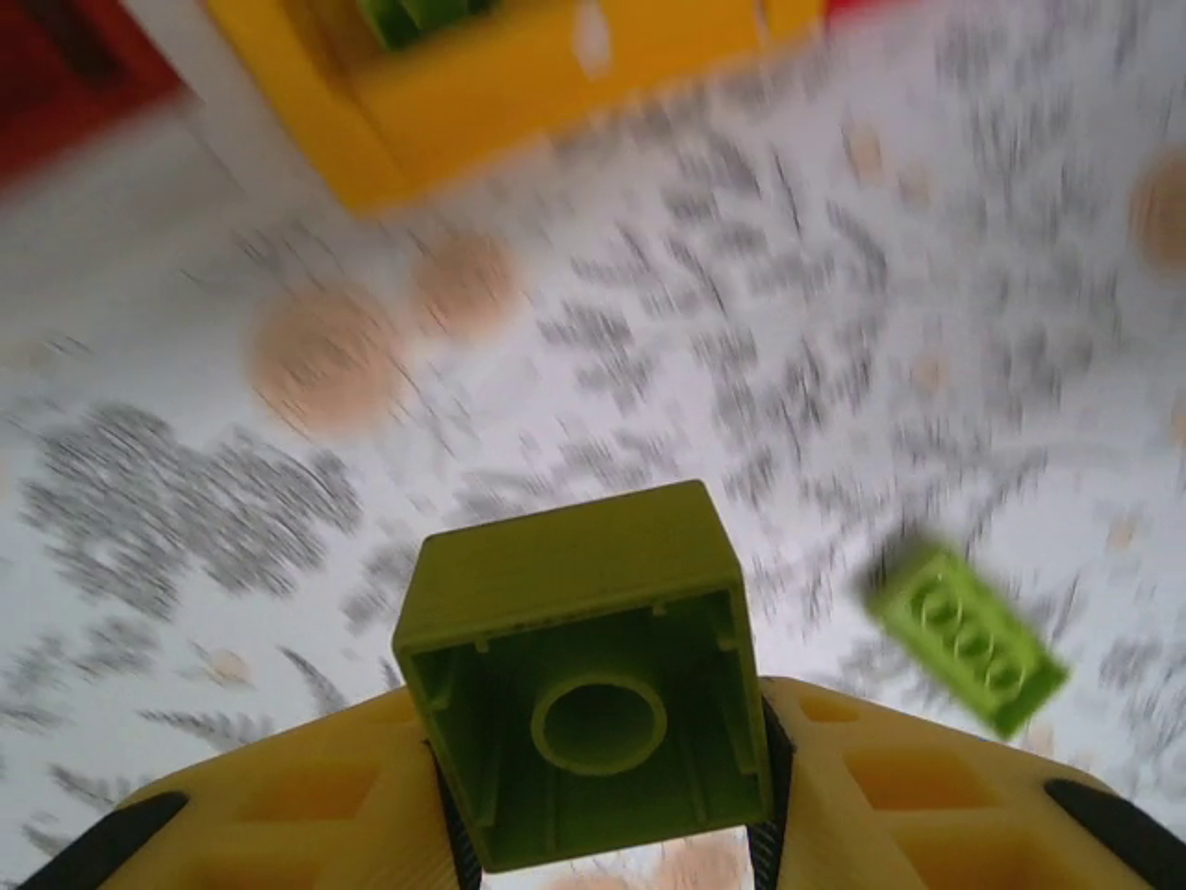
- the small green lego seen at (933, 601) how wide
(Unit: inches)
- About 1.2 inches.
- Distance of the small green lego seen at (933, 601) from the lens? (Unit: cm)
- It's about 21.9 centimetres away.
